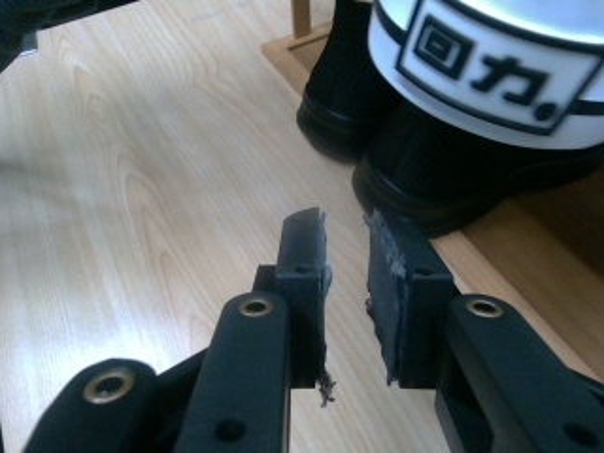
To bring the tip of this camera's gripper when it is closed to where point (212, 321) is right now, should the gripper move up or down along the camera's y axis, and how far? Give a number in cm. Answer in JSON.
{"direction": "down", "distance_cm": 5.9}

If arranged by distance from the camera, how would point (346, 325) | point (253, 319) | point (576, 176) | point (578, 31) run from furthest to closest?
1. point (576, 176)
2. point (346, 325)
3. point (578, 31)
4. point (253, 319)

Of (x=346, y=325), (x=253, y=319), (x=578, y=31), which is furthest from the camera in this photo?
(x=346, y=325)

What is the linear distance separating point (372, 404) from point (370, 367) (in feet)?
0.073

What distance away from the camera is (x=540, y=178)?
0.307m

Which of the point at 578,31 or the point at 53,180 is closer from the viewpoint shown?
the point at 578,31

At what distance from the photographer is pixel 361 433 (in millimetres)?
239

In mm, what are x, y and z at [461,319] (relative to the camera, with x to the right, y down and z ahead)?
(27, 16, 69)

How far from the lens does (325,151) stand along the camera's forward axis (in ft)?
1.187

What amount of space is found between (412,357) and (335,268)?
21.8 centimetres

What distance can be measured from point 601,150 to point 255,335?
0.353 metres

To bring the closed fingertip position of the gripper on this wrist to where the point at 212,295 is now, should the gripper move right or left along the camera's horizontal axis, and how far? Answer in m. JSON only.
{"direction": "left", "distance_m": 0.073}

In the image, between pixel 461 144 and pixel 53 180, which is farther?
pixel 53 180

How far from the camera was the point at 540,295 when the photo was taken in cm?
27.6

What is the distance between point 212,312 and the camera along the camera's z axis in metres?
0.283

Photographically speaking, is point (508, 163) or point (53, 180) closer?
point (508, 163)

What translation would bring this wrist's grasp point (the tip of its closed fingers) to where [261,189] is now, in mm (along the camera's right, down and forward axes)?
(-43, -37, 229)

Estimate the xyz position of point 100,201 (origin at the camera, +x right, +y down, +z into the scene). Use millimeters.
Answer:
(-167, -21, 341)

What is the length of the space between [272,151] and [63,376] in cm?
23.0

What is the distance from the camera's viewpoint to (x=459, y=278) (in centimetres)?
28.2

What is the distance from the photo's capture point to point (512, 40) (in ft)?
0.500

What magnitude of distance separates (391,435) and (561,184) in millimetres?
234

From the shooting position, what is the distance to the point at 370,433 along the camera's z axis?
0.785ft

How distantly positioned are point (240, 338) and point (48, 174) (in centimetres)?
37.0

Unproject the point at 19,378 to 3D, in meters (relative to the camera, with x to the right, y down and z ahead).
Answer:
(-0.181, 0.098, 0.263)

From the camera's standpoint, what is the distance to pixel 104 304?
0.289 metres

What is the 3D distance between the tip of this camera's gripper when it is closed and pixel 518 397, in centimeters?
6.5
